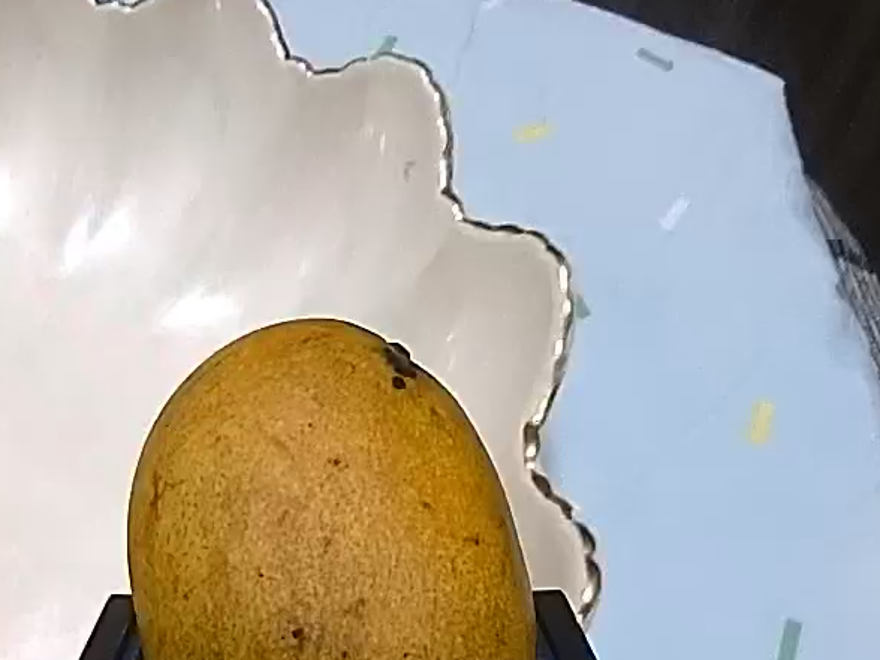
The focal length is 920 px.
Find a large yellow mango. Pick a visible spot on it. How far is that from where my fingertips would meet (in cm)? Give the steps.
Where the fingertips would meet: pixel (343, 630), depth ≈ 12.9 cm
Large yellow mango: pixel (332, 630), depth ≈ 9.3 cm
Ahead = object depth − fingertip depth = 9.3 − 12.9 = -3.6 cm
Right of the fingertips ≈ -0.1 cm
Down from the fingertips ≈ -1.0 cm
Total distance = √(ahead² + right² + down²) = √((-3.6)² + (-0.1)² + (-1.0)²) = 3.7 cm
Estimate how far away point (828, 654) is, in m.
0.19
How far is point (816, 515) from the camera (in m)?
0.21
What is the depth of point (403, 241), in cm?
20.2
